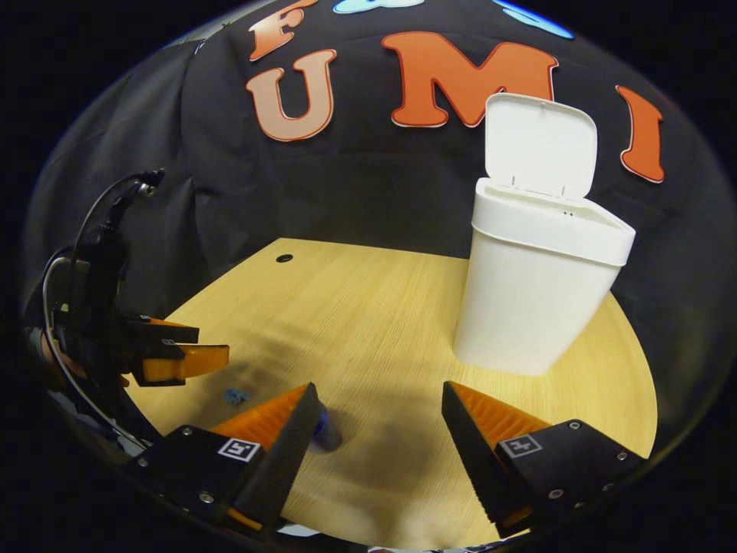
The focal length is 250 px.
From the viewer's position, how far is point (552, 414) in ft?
0.780

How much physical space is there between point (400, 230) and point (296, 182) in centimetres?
32.9

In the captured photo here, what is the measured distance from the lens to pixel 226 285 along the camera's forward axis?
0.642 metres

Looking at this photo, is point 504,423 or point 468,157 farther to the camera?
point 468,157

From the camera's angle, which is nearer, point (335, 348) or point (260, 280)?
point (335, 348)

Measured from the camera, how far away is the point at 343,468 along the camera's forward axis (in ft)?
0.743

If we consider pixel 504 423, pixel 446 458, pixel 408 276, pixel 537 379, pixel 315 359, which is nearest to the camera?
pixel 504 423

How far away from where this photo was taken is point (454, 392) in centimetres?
12.2

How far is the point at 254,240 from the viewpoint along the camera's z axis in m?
0.795

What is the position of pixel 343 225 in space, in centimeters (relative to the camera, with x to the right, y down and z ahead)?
(-7.1, -16.5, 68.2)

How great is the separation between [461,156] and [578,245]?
0.350 meters

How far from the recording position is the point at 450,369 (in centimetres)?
35.9

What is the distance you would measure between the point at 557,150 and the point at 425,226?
0.390 m

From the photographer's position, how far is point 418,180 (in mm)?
507

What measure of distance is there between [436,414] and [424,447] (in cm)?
6.1

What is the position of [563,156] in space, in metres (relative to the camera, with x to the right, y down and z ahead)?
(0.299, -0.216, 0.244)

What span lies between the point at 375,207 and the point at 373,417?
525 millimetres

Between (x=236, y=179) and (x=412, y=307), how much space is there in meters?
0.672

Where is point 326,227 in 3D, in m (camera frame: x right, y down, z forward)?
(-0.125, -0.164, 0.709)

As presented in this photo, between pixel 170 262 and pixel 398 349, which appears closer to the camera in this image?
pixel 398 349

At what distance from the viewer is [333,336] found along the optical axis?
0.462m

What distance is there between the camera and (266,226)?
773 millimetres

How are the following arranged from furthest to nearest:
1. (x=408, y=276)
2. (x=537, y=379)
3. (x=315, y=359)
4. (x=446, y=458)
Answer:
(x=408, y=276)
(x=315, y=359)
(x=537, y=379)
(x=446, y=458)
